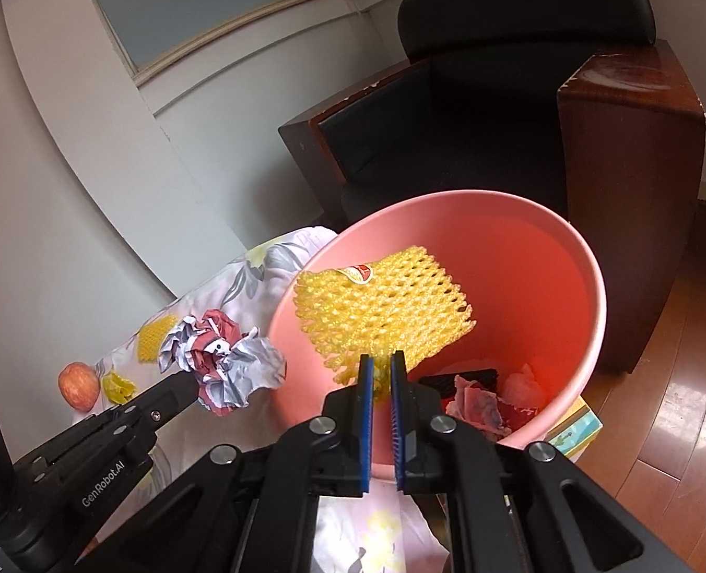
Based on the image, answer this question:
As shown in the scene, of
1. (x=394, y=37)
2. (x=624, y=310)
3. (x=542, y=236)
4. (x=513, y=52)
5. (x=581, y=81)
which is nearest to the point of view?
(x=542, y=236)

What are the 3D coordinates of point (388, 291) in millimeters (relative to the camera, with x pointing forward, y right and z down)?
(140, 15, 2)

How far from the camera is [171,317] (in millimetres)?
379

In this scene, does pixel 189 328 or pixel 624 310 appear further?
pixel 624 310

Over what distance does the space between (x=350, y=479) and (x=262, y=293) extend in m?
0.30

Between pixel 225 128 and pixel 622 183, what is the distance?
1.18 m

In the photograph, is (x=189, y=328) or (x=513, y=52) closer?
(x=189, y=328)

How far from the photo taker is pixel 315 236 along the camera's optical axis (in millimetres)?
409

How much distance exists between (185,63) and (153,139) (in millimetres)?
361

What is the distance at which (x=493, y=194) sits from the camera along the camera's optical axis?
0.23 m

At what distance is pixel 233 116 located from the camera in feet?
3.29

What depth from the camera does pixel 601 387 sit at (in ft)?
1.58

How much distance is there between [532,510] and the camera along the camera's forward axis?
5.0cm

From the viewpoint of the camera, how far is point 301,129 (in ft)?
2.30

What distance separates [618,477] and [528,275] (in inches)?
20.00

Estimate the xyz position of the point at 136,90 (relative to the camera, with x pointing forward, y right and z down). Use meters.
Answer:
(0.607, -0.613, -0.526)

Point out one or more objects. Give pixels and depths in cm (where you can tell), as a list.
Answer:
- yellow foam fruit net (384,311)
- bin (595,301): 13.1 cm

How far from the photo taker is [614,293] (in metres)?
0.37
